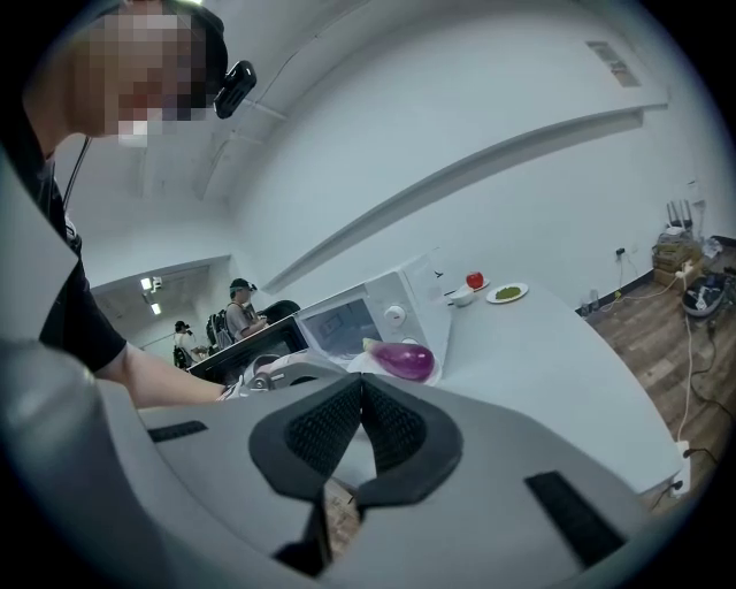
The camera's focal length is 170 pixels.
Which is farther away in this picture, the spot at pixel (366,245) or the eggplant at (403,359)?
the spot at pixel (366,245)

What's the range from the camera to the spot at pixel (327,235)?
5.2 feet

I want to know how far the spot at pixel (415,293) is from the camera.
1.1 feet

